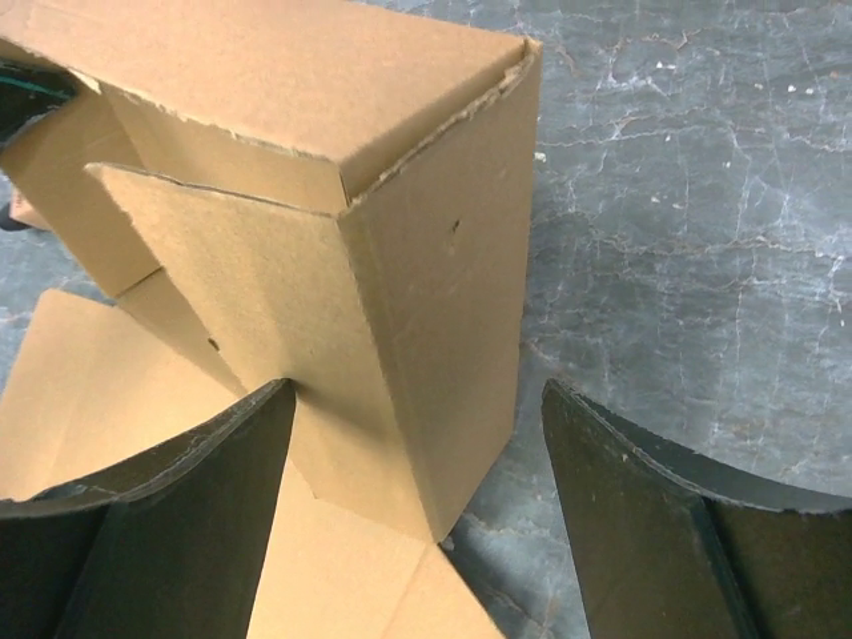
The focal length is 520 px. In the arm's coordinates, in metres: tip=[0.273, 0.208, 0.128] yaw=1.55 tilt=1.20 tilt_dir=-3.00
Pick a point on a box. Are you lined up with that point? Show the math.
Box: pixel (306, 213)
Spot straight below the gripper: (417, 393)
Error right in the image: about 0.008 m (as if seen from straight overhead; perspective puts the point's pixel left of the landing spot)
Error up in the image: about 0.020 m
Image right, in the arm's axes = (cos(yaw), sin(yaw)) = (cos(1.55), sin(1.55)) = (0.021, 1.000)
Image up, in the arm's axes = (-sin(yaw), cos(yaw)) = (-1.000, 0.021)
Move = error right * image right + error up * image up = 0.008 * (0.021, 1.000) + 0.020 * (-1.000, 0.021) = (-0.020, 0.008) m
Target = tip + move = (0.273, 0.208) + (-0.020, 0.008) = (0.253, 0.216) m
Distance to move = sqrt((-0.020)^2 + 0.008^2) = 0.022 m
Lined up (within 0.02 m)? 0.022 >= 0.02, so no
